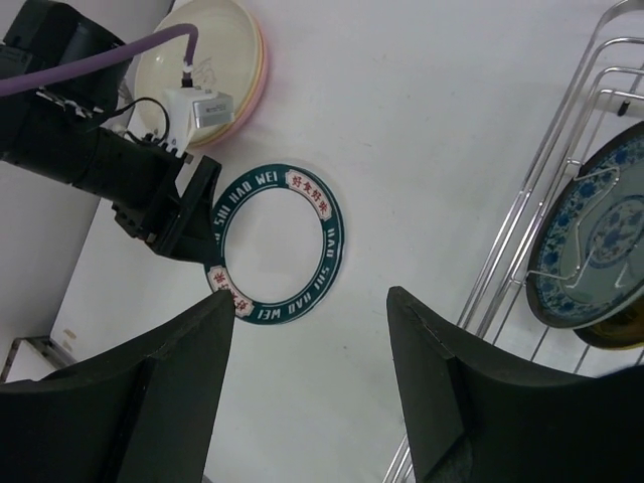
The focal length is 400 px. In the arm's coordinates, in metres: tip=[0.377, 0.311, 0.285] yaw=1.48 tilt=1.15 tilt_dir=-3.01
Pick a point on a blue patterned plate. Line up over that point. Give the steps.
Blue patterned plate: at (591, 230)
Where the gripper would land: (437, 318)
Error right in the picture ≈ 0.123 m
Error up in the picture ≈ 0.057 m
Picture right, in the arm's axes = (cos(yaw), sin(yaw)) = (cos(1.48), sin(1.48)) = (0.091, 0.996)
Picture up, in the arm's axes = (-sin(yaw), cos(yaw)) = (-0.996, 0.091)
Move = error right × picture right + error up × picture up = 0.123 × (0.091, 0.996) + 0.057 × (-0.996, 0.091) = (-0.046, 0.128) m
Target = tip + move = (0.377, 0.311) + (-0.046, 0.128) = (0.331, 0.439) m
Length of the move = √((-0.046)² + 0.128²) = 0.136 m
Lined up to begin with (within 0.02 m)? 0.136 ≥ 0.02, so no
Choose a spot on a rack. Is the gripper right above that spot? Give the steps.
Rack: at (602, 103)
Where the gripper would land: (437, 318)
Error right in the picture ≈ 0.153 m
Error up in the picture ≈ 0.176 m
Picture right, in the arm's axes = (cos(yaw), sin(yaw)) = (cos(1.48), sin(1.48)) = (0.091, 0.996)
Picture up, in the arm's axes = (-sin(yaw), cos(yaw)) = (-0.996, 0.091)
Move = error right × picture right + error up × picture up = 0.153 × (0.091, 0.996) + 0.176 × (-0.996, 0.091) = (-0.161, 0.168) m
Target = tip + move = (0.377, 0.311) + (-0.161, 0.168) = (0.216, 0.479) m
Length of the move = √((-0.161)² + 0.168²) = 0.233 m
Lined up (within 0.02 m)? 0.233 ≥ 0.02, so no
